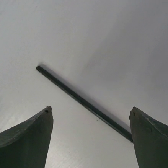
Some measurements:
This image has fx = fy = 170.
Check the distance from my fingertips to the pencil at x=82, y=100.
About 3.2 centimeters.

